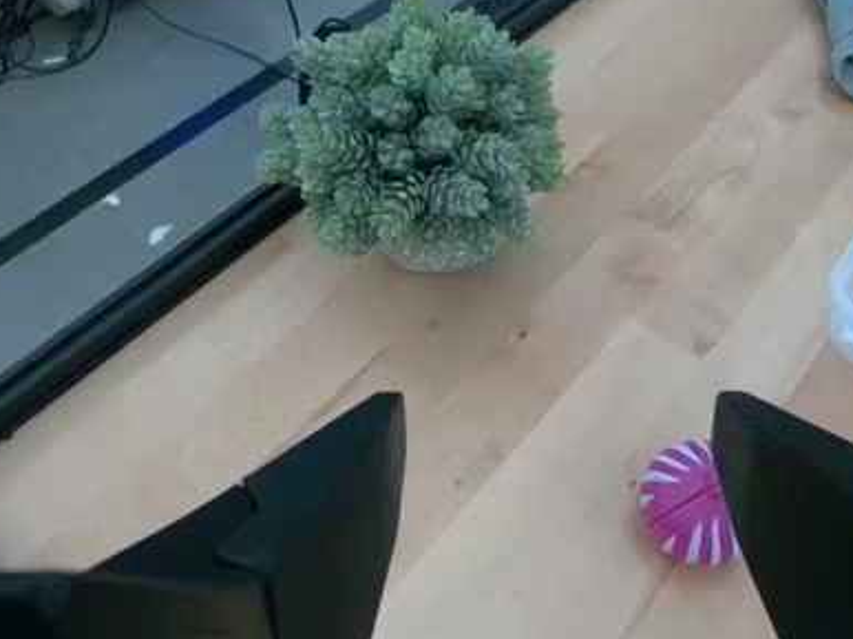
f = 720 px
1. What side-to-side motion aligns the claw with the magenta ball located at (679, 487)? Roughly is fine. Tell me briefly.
Approximately 7 centimeters right.
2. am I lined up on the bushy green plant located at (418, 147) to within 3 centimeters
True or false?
false
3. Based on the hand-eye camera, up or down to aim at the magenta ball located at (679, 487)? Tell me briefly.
Down from the camera's view.
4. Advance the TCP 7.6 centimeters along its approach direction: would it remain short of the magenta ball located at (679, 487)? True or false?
true
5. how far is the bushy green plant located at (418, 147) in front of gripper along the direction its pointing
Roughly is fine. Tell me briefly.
Something like 23 centimeters.
